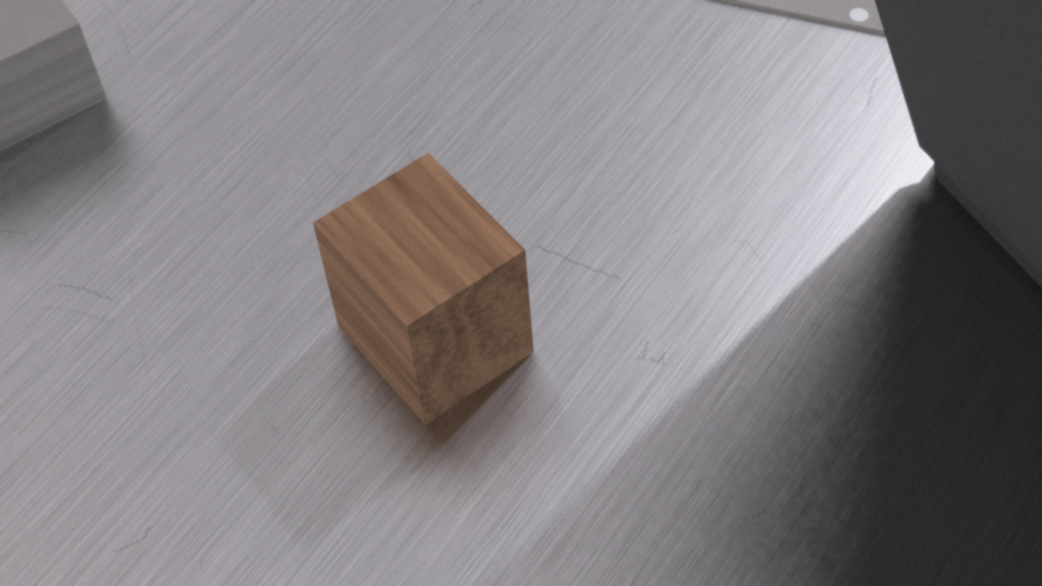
<question>For this image, determine the depth of the block near (426, 286). Measure in cm.</question>
<answer>37.7 centimeters.</answer>
<question>Tell me whether pixel (669, 59) is closer to the camera than pixel (461, 216). Answer yes or no.</question>
<answer>No.</answer>
<question>Please report the distance between the lens and pixel (400, 159). Measure in cm.</question>
<answer>45.4 centimeters.</answer>
<question>how far between pixel (305, 246) and the block near (426, 286)
Measure in cm.</question>
<answer>7.1 centimeters.</answer>
